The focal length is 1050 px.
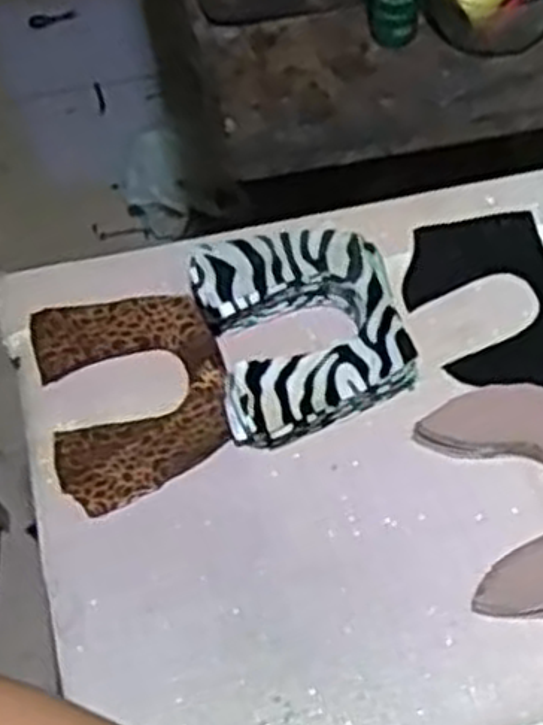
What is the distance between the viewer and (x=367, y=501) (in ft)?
2.22

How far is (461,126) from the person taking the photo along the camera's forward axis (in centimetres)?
90.4

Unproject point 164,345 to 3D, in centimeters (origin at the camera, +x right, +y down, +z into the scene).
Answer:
(-7.5, -1.0, 76.7)

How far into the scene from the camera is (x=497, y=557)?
2.091ft

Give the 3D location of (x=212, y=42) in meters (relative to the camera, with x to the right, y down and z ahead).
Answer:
(-0.048, -0.270, 0.959)

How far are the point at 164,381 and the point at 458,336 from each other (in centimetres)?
21.0

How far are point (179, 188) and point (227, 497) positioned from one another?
3.616 feet

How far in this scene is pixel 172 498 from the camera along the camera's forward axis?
0.69 metres

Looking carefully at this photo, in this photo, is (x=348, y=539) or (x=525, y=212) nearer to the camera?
(x=348, y=539)

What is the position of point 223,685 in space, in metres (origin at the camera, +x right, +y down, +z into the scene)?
(-0.029, 0.193, 0.607)

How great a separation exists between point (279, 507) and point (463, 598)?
13.5 cm

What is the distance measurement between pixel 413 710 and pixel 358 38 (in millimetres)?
608

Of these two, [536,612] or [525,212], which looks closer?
[536,612]

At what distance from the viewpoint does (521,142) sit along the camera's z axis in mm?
903

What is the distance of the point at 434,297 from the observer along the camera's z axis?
0.78 m

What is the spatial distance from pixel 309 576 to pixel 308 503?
54 millimetres

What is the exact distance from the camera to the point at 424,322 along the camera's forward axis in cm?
75.6

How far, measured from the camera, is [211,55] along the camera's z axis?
949mm

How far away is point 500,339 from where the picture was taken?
2.448ft

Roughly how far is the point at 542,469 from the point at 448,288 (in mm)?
169
